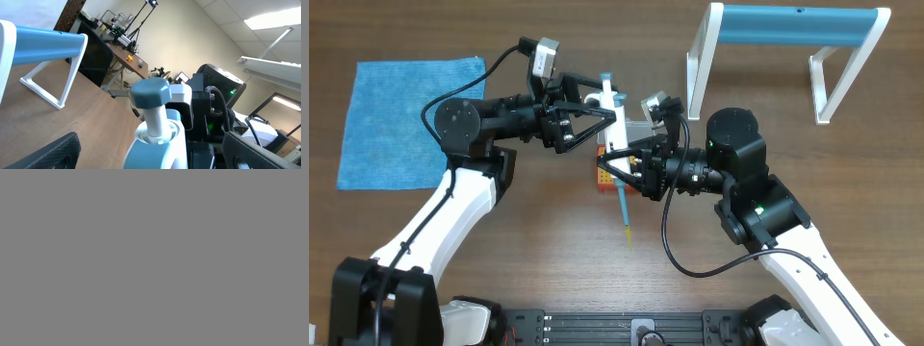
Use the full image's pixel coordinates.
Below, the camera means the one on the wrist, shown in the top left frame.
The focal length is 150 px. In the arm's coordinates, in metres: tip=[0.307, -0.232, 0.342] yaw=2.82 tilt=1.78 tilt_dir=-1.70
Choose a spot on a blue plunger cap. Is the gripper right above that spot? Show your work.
Blue plunger cap: at (150, 94)
Where the gripper would land: (147, 141)
Error right in the image ≈ -0.022 m
Error up in the image ≈ -0.024 m, after correcting for the viewing angle (in raw pixels, the point is above the landing spot)
Image right, in the arm's axes = (cos(yaw), sin(yaw)) = (cos(2.82), sin(2.82)) = (-0.949, 0.316)
Image up, in the arm's axes = (-sin(yaw), cos(yaw)) = (-0.316, -0.949)
Move = error right · image right + error up · image up = -0.022 · (-0.949, 0.316) + (-0.024) · (-0.316, -0.949) = (0.028, 0.016) m
New position = tip + move = (0.307, -0.232) + (0.028, 0.016) = (0.335, -0.216) m
Length of the move = √(0.028² + 0.016²) = 0.032 m
Lined up (within 0.02 m)? 0.032 ≥ 0.02, so no
